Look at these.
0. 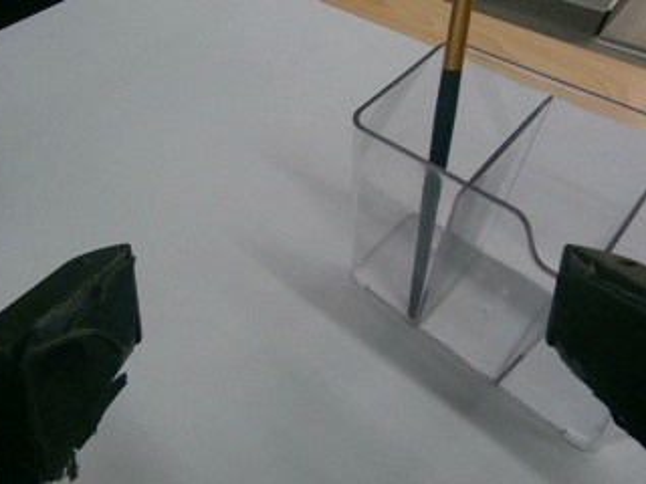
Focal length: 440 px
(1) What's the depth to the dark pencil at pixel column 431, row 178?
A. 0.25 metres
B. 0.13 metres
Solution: B
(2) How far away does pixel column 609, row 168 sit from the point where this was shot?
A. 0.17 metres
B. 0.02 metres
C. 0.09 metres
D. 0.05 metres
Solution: A
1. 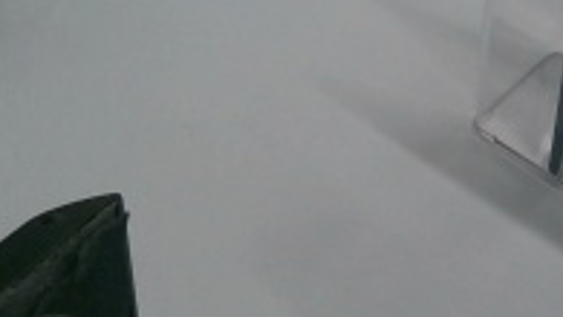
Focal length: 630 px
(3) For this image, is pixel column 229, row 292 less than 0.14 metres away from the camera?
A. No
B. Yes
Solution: A
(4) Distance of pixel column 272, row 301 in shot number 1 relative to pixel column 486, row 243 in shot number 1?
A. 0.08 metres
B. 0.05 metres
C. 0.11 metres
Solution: A
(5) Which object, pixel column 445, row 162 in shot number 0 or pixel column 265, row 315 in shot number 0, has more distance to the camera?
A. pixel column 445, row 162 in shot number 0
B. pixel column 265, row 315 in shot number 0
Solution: B
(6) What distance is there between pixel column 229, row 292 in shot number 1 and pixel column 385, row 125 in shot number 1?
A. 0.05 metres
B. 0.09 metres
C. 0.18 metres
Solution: B
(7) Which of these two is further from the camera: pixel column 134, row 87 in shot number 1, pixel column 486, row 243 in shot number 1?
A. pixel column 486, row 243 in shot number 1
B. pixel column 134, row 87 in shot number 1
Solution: B
